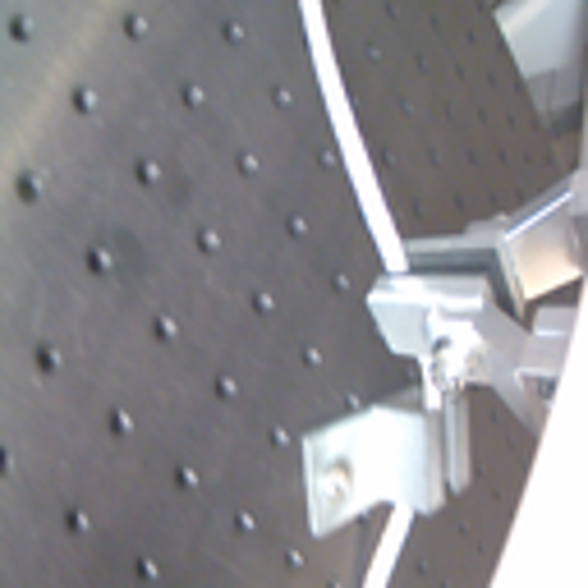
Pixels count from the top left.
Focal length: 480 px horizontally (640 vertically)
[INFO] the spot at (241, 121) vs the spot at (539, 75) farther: spot at (539, 75)
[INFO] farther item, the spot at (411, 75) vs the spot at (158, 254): spot at (411, 75)
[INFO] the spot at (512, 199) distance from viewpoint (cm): 27
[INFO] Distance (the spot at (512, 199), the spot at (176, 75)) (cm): 21
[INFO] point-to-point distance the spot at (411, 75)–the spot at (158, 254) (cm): 14
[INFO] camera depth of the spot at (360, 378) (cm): 19
